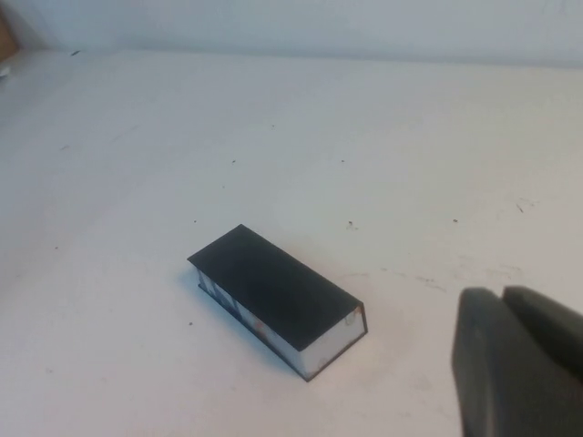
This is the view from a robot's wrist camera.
Query: What is the direct line distance between the surface at x=563, y=360 and the surface at x=552, y=228 (mm)? A rough figure will do. Reply in plain English.
Result: Just about 470 mm.
Query: Give me the depth of the surface at x=494, y=335. I need it in mm. A rough figure will do. Reply in plain English.
Result: I'd say 95 mm.
Query: Along the viewing direction, how far away is the surface at x=287, y=231 (mm)? A rough figure will do. Reply in plain English.
Result: It's about 590 mm away.
Query: Tell me the distance from the viewpoint to the surface at x=145, y=161. I need it in mm. A rough figure will do. Reply in plain English.
Result: Roughly 782 mm from the viewpoint.
Query: distance from camera to the surface at x=552, y=228 (mm)? A rough figure will do. Reply in plain English.
Result: About 519 mm.
Query: For my depth test, please say which of the surface at x=563, y=360 and the surface at x=513, y=177 is the farther object. Reply in plain English.
Result: The surface at x=513, y=177, by depth.
Query: What's the range from the camera to the surface at x=545, y=134 (mm)? A rough figure will do. Reply in plain English.
Result: Around 632 mm.
